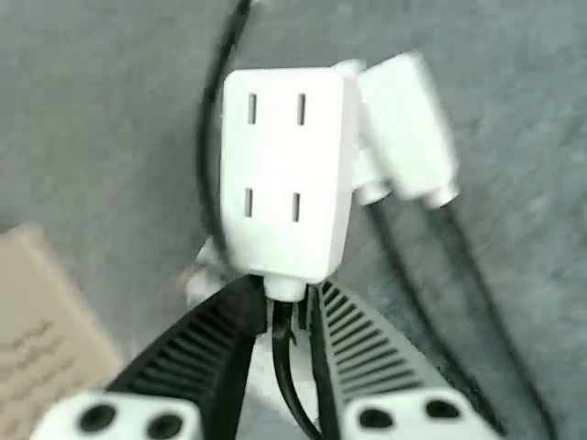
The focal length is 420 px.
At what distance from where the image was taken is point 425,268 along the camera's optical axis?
0.620ft

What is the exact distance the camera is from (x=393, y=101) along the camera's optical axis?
15.5 cm

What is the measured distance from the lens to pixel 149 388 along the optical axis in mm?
83

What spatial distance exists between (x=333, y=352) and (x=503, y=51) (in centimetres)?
12.9

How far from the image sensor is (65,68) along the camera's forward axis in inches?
10.27

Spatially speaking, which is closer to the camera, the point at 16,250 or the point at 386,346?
the point at 386,346

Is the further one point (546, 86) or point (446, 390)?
point (546, 86)

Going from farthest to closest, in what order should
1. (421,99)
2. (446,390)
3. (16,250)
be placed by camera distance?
(16,250) > (421,99) > (446,390)

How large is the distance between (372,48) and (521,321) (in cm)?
13.0

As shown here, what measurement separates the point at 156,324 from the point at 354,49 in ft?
0.73

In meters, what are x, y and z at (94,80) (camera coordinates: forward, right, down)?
(0.254, -0.116, -0.082)

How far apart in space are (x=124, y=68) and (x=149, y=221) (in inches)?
3.66

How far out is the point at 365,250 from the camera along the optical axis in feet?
0.66

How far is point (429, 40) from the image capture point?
164mm

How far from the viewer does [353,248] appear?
20.3cm

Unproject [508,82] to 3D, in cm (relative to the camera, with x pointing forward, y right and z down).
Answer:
(15.5, 8.2, -4.9)

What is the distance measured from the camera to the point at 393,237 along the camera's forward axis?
0.19 meters

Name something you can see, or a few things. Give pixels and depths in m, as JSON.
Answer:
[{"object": "cardboard box", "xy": [41, 313], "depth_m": 0.285}]
